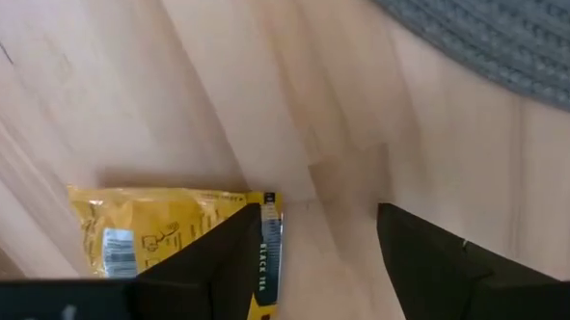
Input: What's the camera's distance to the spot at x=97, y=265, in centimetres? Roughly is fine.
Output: 12
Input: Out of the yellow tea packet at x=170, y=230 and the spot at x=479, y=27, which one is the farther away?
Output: yellow tea packet at x=170, y=230
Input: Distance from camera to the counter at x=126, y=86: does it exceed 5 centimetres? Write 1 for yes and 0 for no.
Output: 1
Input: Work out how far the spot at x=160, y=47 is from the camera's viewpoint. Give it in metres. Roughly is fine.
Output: 0.09
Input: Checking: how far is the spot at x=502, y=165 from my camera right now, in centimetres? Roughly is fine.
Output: 10
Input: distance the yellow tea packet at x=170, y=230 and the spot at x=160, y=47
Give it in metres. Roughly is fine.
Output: 0.06
